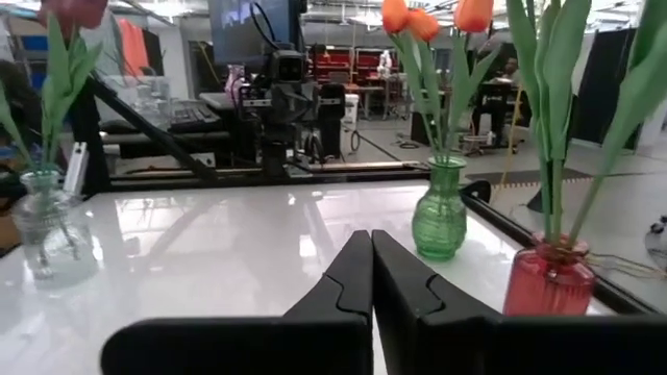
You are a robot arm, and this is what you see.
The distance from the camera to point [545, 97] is 22 cm.
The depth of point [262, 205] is 69 cm.
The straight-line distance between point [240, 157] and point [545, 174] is 95 cm.
